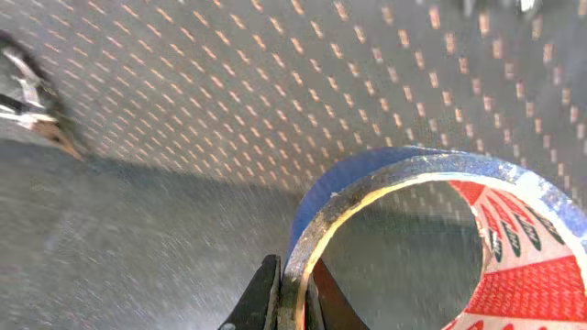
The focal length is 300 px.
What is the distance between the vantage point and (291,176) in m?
0.321

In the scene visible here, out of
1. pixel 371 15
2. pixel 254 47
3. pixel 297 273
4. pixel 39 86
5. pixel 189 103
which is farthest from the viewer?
pixel 39 86

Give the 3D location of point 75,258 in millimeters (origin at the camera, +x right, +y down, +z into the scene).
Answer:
(-231, 96, 318)

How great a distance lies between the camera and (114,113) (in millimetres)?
298

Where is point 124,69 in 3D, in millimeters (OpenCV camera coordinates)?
(-138, -82, 247)

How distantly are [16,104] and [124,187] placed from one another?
0.442 ft

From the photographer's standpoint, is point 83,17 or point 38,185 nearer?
point 83,17

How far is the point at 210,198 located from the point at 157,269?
0.295 feet

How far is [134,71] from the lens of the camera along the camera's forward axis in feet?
0.804

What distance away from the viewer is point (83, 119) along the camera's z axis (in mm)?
318

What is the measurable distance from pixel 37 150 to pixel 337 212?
466mm

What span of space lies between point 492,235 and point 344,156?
16.9 cm

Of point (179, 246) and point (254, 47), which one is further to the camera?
point (179, 246)

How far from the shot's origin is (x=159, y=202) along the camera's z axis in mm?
341

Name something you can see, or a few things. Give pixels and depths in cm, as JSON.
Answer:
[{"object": "tape roll", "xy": [403, 167], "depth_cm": 6.9}]

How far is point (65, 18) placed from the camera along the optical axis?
8.54 inches

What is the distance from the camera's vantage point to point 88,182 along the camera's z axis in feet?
1.179

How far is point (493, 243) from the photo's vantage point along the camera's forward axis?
11.4 cm
